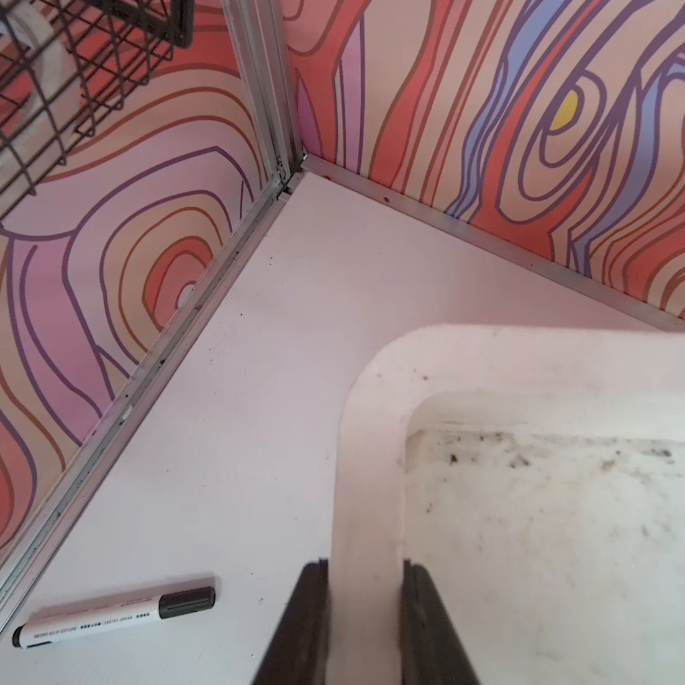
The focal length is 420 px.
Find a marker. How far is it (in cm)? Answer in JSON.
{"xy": [48, 630], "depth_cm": 30.4}
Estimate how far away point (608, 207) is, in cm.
36.6
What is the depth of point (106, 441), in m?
0.410
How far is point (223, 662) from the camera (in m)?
0.308
